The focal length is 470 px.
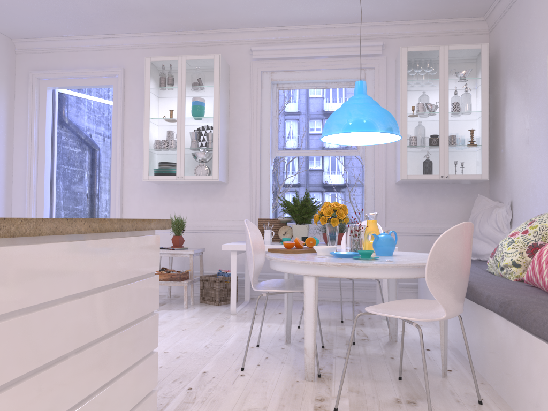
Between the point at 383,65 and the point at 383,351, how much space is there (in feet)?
10.4

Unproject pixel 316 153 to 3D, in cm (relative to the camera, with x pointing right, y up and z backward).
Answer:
(46, 58, -524)

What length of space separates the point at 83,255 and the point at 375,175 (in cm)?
402

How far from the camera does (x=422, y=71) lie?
4.60 metres

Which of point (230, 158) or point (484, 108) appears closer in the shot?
point (484, 108)

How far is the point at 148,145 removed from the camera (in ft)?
16.3

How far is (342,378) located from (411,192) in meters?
3.21

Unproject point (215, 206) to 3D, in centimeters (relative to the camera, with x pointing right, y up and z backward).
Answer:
(-64, -1, -524)

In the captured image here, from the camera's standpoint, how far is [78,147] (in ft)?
20.0

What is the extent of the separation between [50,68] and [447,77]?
4.42 meters

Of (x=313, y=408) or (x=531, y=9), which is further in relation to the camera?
(x=531, y=9)

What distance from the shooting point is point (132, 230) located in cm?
169

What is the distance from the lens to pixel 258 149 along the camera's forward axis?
17.0 ft

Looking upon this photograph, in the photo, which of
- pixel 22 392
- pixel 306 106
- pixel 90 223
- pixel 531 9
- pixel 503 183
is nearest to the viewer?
pixel 22 392

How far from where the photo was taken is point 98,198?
633 cm

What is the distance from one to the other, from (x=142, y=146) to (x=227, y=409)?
3851 mm

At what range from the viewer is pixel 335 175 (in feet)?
27.5

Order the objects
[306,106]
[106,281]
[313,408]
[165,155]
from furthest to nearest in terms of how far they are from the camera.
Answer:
[306,106] > [165,155] > [313,408] > [106,281]

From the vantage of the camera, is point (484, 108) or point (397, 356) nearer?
point (397, 356)

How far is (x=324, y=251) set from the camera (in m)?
2.88

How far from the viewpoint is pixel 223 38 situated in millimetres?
5279

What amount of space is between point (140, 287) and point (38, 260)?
2.06 ft

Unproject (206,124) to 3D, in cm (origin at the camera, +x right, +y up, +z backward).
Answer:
(-70, 83, -488)
